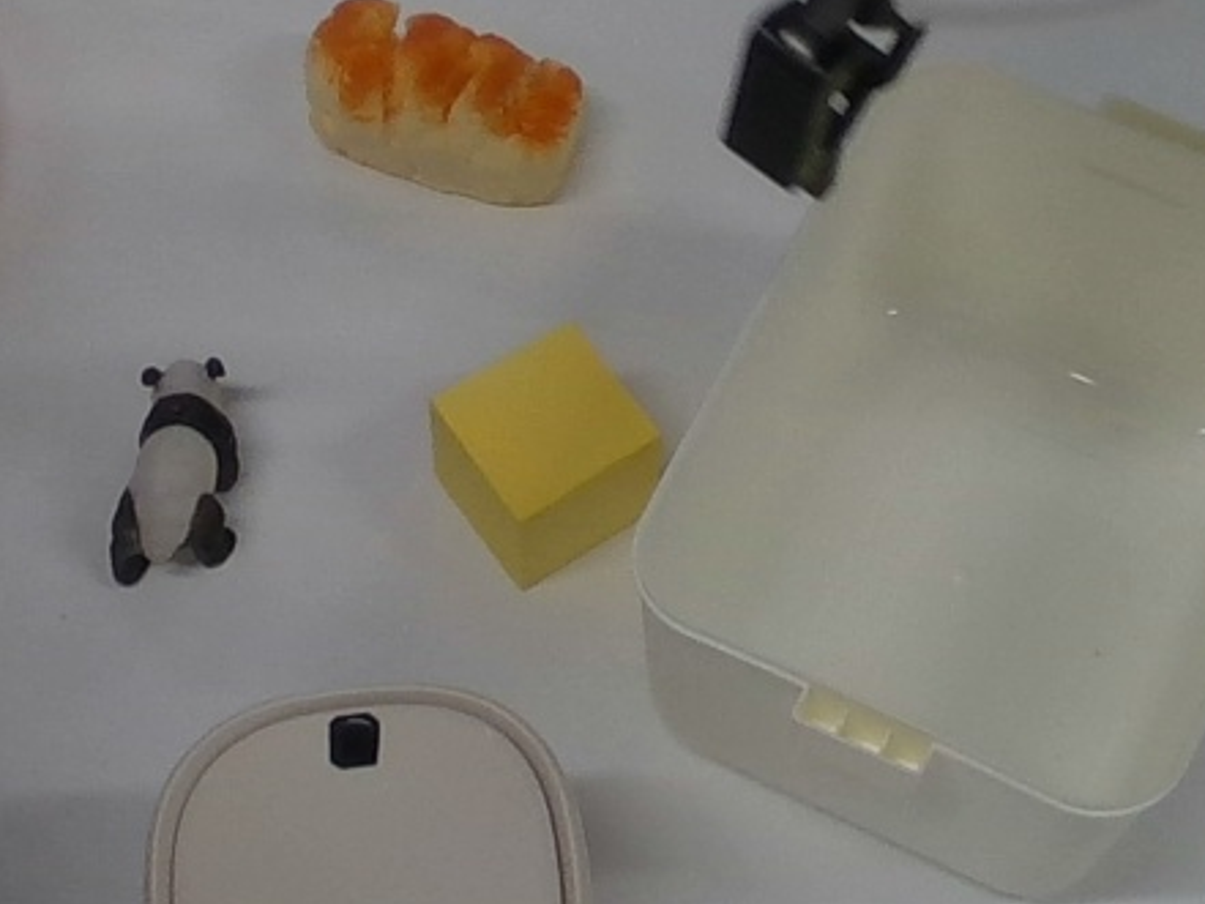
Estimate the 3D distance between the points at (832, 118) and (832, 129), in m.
0.003
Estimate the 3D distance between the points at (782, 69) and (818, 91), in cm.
1.2
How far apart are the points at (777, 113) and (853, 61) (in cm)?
3.4
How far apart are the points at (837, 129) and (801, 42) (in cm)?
5.4
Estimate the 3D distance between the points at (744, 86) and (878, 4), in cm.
4.4
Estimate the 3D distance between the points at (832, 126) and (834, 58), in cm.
5.3
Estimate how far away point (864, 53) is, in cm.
70.7
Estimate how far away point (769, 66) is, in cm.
67.2
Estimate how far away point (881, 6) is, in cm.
67.0
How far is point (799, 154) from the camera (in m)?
0.69
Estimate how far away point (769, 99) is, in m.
0.68
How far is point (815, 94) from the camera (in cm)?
66.8
